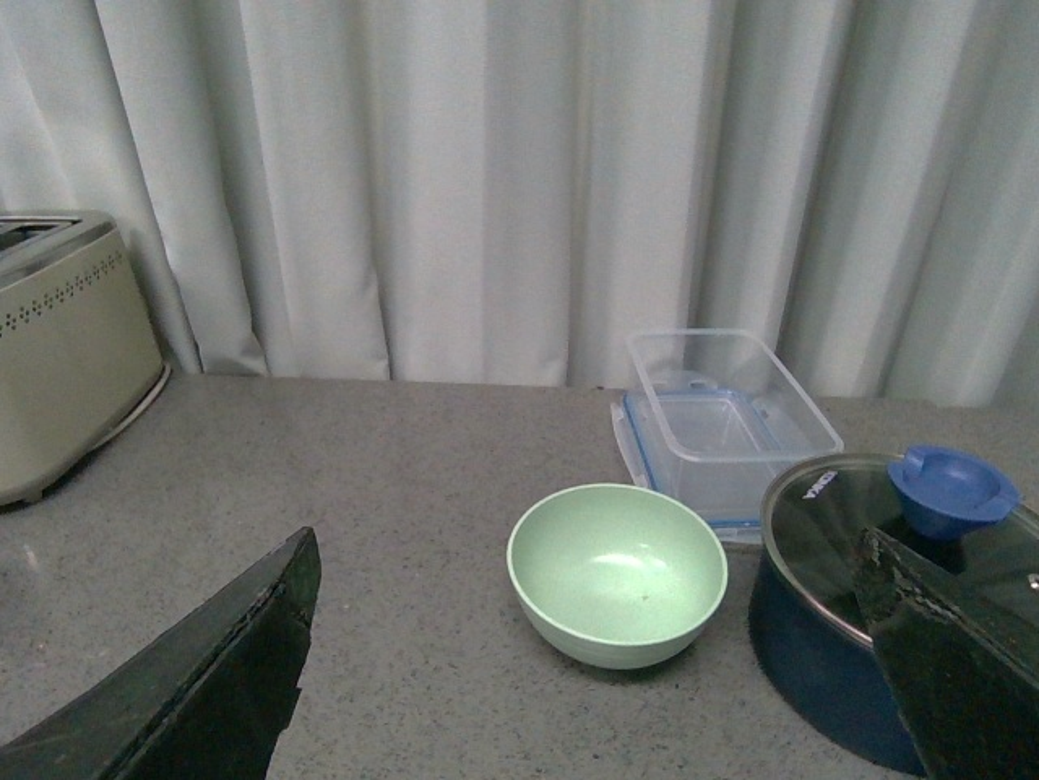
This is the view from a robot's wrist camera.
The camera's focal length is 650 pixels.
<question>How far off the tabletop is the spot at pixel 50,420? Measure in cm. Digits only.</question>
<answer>6.3</answer>
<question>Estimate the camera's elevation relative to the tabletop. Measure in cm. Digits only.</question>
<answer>34.0</answer>
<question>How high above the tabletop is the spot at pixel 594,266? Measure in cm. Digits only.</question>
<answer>12.8</answer>
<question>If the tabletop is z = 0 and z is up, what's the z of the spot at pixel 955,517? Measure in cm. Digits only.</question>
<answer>13.1</answer>
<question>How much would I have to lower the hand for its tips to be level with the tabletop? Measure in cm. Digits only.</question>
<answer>26.9</answer>
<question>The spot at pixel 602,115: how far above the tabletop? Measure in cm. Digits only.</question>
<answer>26.5</answer>
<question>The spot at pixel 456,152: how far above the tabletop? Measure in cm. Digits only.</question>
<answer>23.8</answer>
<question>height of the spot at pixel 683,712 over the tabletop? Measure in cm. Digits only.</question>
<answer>0.0</answer>
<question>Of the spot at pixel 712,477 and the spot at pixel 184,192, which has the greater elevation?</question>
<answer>spot at pixel 184,192</answer>
